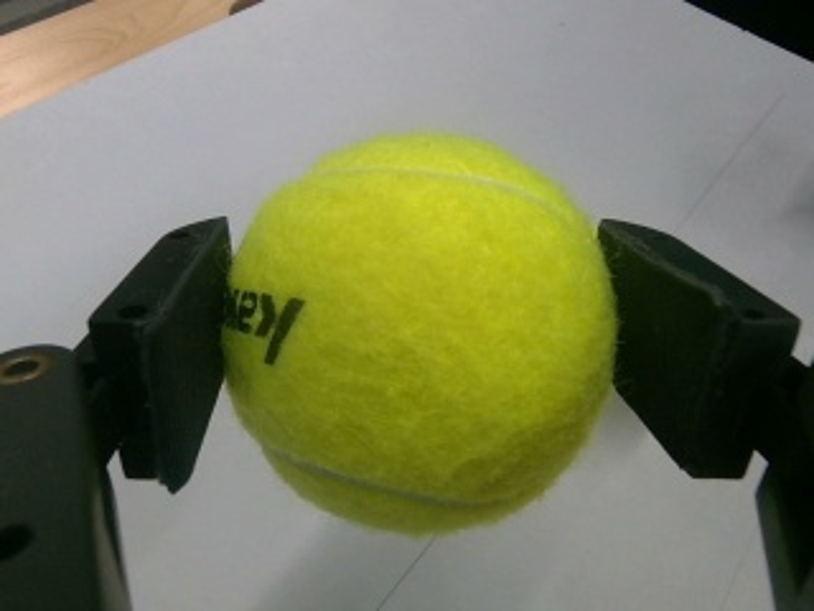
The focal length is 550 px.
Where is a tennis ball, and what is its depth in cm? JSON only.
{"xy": [418, 329], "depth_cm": 8.0}
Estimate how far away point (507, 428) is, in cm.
8.2
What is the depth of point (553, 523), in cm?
20.7
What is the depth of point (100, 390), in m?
0.076
